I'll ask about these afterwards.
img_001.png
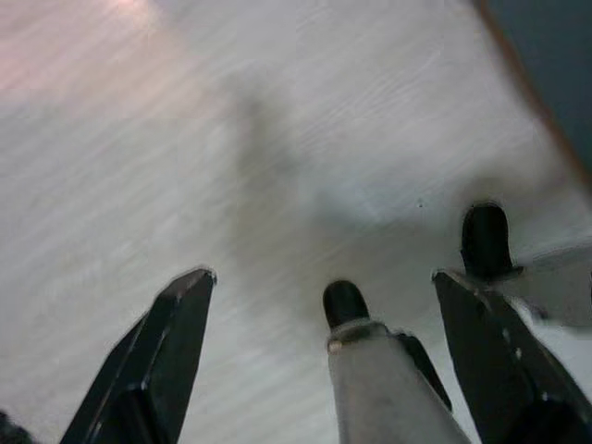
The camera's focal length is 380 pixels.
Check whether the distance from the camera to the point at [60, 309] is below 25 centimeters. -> No
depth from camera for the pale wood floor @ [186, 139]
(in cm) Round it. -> 60 centimeters
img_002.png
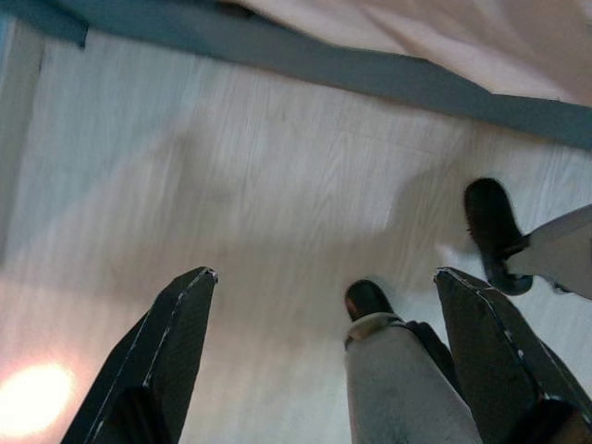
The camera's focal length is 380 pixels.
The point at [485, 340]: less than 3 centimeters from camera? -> No
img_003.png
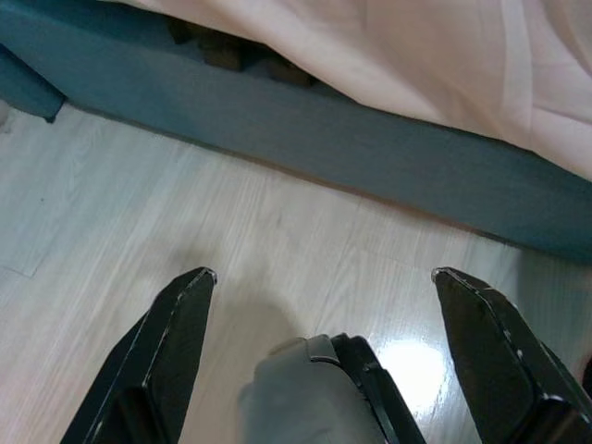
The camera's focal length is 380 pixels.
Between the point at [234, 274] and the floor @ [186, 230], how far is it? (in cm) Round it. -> 9 centimeters
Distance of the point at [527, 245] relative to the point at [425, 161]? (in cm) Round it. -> 24 centimeters
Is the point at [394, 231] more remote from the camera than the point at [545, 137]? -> Yes
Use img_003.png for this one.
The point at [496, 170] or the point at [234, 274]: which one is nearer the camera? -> The point at [496, 170]
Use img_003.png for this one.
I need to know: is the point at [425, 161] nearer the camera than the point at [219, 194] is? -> Yes
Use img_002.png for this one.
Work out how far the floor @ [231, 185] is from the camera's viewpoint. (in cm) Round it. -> 66 centimeters
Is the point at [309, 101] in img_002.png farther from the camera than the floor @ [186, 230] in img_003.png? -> Yes
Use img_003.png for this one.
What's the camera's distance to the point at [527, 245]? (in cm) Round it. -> 46 centimeters
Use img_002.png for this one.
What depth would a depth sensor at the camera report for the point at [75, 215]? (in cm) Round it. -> 69 centimeters
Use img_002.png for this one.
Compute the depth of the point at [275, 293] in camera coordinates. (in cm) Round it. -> 65 centimeters
